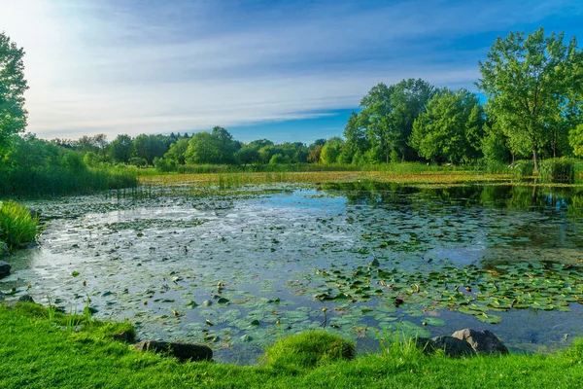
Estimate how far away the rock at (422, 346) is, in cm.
423.4
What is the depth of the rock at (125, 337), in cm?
475.4
